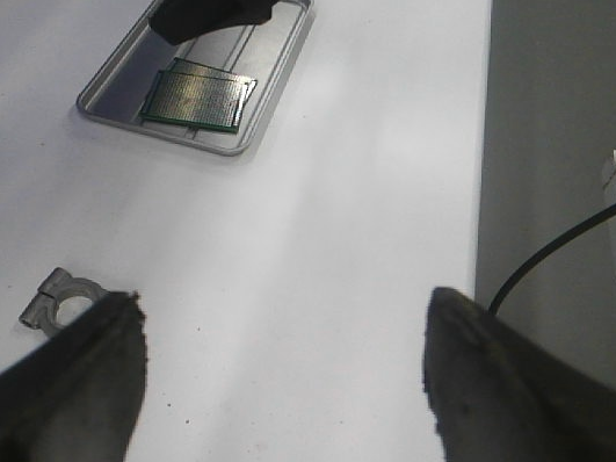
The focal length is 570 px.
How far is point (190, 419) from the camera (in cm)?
32.0
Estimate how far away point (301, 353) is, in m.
0.348
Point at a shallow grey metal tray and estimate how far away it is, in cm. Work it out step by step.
Pixel: (260, 52)
Opposite edges: (124, 38), (286, 80)
Span in pixels = sqrt((286 - 124)**2 + (80 - 38)**2) = 167 px
True span ~ 15.2 cm
Depth = focal length * true span / span in pixels = 570 * 15.2 / 167 = 51.9 cm
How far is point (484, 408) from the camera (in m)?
0.090
